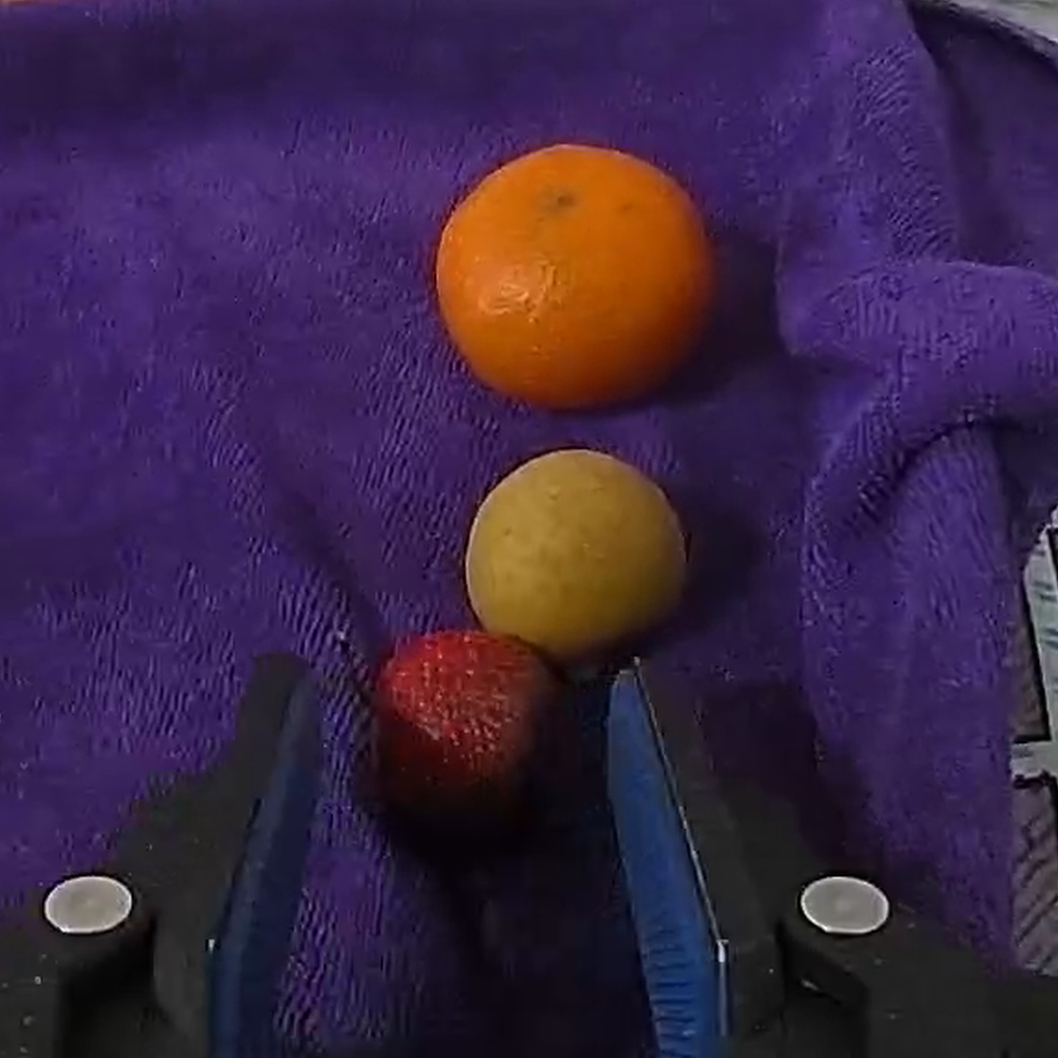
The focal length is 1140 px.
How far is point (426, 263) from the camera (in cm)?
20.1
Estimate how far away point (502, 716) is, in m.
0.122
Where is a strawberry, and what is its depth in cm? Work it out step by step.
Location: (463, 729)
Edge pixels: (420, 818), (485, 633)
Size in the image = sqrt((485 - 420)**2 + (818 - 633)**2) = 196 px
True size ~ 2.2 cm
Distance = focal length * true size / size in the image = 1140 * 2.2 / 196 = 12.8 cm
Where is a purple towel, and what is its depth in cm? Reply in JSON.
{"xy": [74, 346], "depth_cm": 20.1}
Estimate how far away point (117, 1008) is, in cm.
6.6
